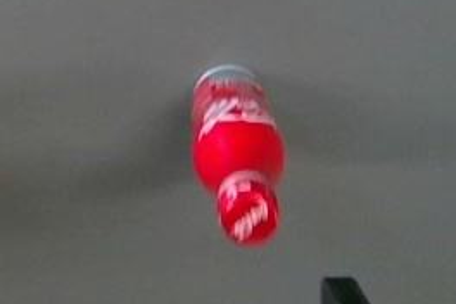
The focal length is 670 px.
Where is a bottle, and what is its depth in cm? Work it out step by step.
Location: (239, 151)
Edge pixels: (192, 155), (284, 155)
Size in pixels = 284 - 192 = 92 px
Real size ≈ 4.7 cm
Distance = focal length × real size / size in pixels = 670 × 4.7 / 92 = 34.2 cm
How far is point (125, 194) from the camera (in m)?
0.488
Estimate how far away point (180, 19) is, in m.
0.457
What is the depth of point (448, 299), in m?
0.498
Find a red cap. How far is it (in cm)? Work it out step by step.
Location: (246, 194)
Edge pixels: (248, 173), (248, 244)
Size in pixels = 244 - 173 = 71 px
Real size ≈ 3.3 cm
Distance = focal length × real size / size in pixels = 670 × 3.3 / 71 = 31.1 cm
